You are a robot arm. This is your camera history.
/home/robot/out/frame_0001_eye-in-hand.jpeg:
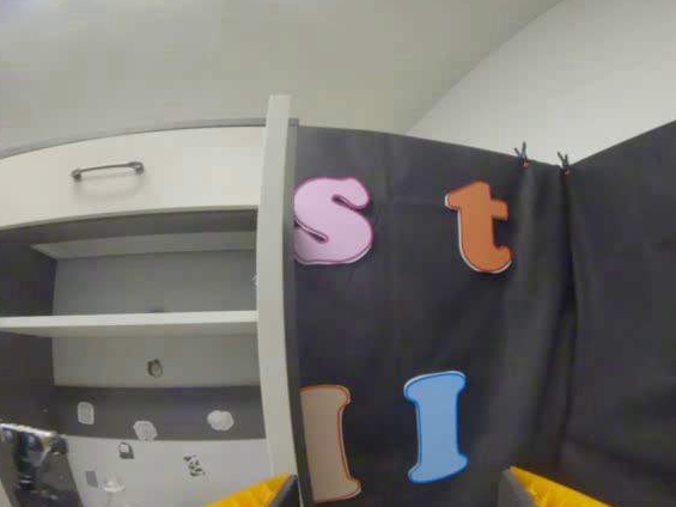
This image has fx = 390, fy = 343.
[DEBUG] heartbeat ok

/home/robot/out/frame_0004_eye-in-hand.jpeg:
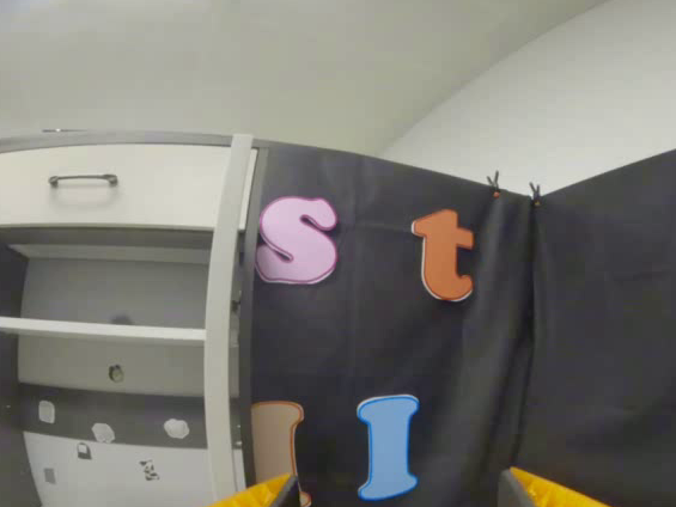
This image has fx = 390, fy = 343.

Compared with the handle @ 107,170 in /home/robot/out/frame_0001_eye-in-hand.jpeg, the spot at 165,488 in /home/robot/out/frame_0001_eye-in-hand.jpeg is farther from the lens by 10.9 centimeters.
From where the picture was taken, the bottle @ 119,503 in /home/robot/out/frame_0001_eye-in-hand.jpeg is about 52.9 centimeters away.
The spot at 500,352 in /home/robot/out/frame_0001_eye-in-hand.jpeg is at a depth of 77.5 centimeters.
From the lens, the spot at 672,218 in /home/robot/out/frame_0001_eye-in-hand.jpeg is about 57.1 centimeters away.
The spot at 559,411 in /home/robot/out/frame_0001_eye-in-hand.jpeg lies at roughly 72.2 centimeters from the camera.
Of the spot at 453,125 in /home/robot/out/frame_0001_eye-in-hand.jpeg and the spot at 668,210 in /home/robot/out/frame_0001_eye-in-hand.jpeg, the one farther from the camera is the spot at 453,125 in /home/robot/out/frame_0001_eye-in-hand.jpeg.
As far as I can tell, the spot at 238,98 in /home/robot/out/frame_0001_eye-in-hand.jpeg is 204.6 centimeters from the camera.
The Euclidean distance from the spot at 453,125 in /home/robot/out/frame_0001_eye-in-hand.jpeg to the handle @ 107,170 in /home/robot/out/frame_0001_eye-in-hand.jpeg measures 182.1 centimeters.
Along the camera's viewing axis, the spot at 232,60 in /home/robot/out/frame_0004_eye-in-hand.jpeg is 169.2 centimeters out.
